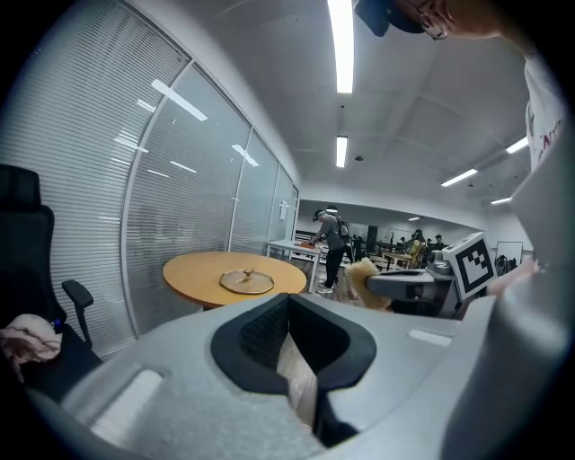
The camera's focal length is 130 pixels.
What's the depth to the lid located at x=247, y=281 in feet? Leave out the unit. 2.4
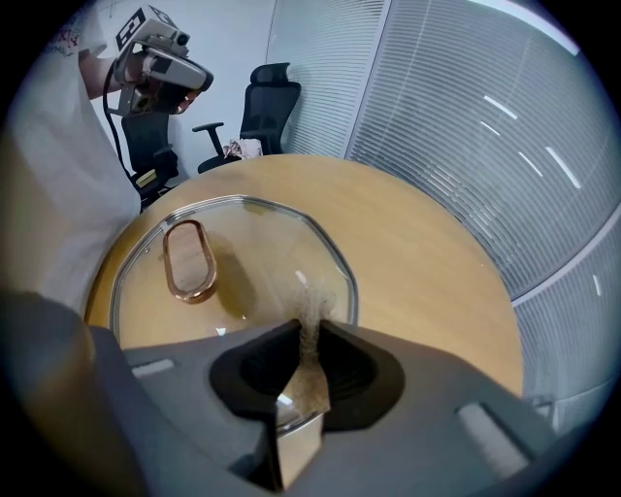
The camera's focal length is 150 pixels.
What's the depth to the handle located at x=186, y=259 in feet? Leave out the unit. 0.3
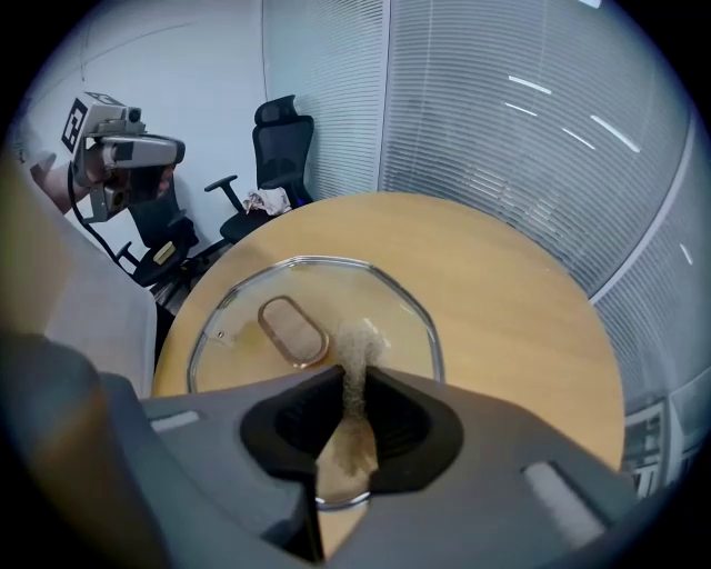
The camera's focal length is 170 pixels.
What's the depth to the surface at x=499, y=317 in feet? Leave out the unit. 0.7
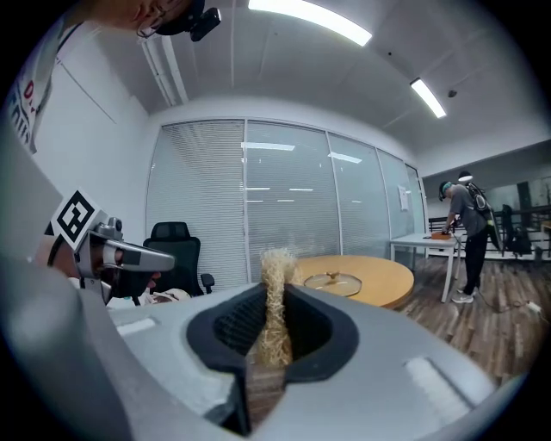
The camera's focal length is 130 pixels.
What's the depth to the surface at x=281, y=268 in feet? Leave out the unit. 0.4
